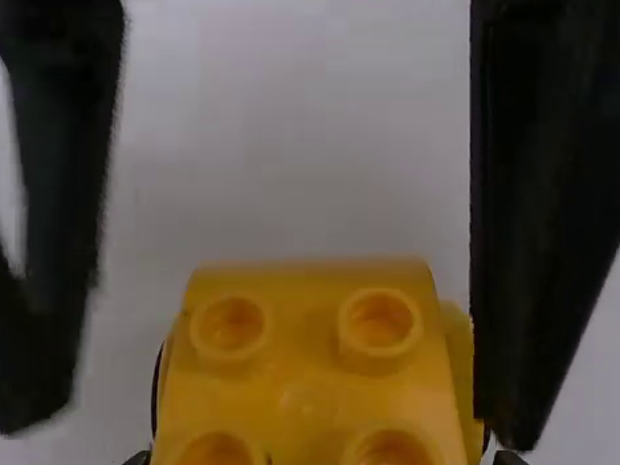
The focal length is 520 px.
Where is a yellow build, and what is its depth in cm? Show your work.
Location: (302, 410)
Opposite edges: (156, 434), (464, 434)
Apparent span = 464 − 156 = 308 px
Physical span ≈ 3.5 cm
Depth = focal length × physical span ÷ apparent span = 520 × 3.5 ÷ 308 = 5.9 cm
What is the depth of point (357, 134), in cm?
17.9
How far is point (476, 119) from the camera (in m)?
0.082
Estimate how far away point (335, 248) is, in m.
0.146
